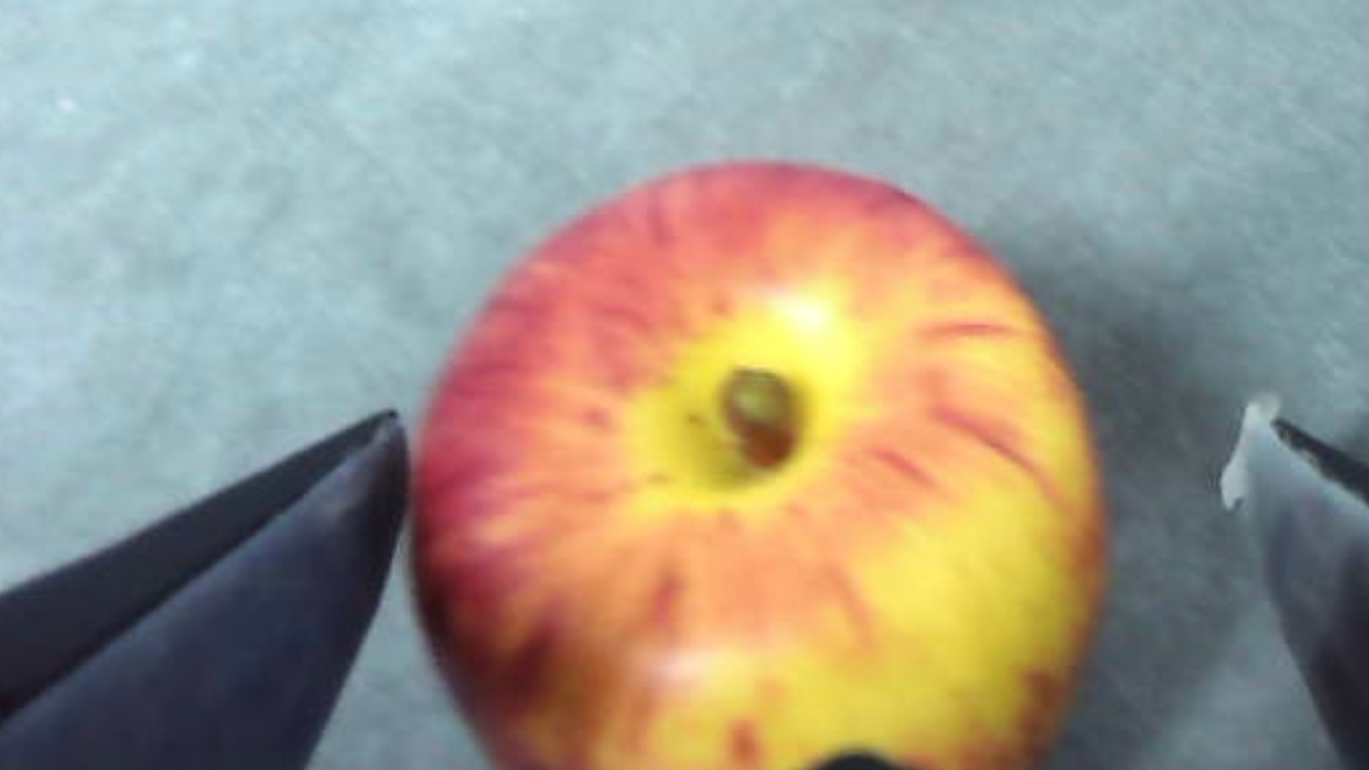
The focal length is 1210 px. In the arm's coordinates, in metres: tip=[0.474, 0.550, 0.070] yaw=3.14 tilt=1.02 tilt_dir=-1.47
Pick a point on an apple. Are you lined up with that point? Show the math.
Apple: pixel (766, 497)
Spot straight below the gripper: (839, 444)
Error right in the image ≈ -0.002 m
Error up in the image ≈ -0.018 m
Image right, in the arm's axes = (cos(yaw), sin(yaw)) = (cos(3.14), sin(3.14)) = (-1.000, 0.002)
Image up, in the arm's axes = (-sin(yaw), cos(yaw)) = (-0.002, -1.000)
Move = error right × image right + error up × image up = -0.002 × (-1.000, 0.002) + (-0.018) × (-0.002, -1.000) = (0.002, 0.018) m
Target = tip + move = (0.474, 0.550) + (0.002, 0.018) = (0.476, 0.568) m
Length of the move = √(0.002² + 0.018²) = 0.018 m
Lined up (within 0.02 m)? 0.018 < 0.02, so yes
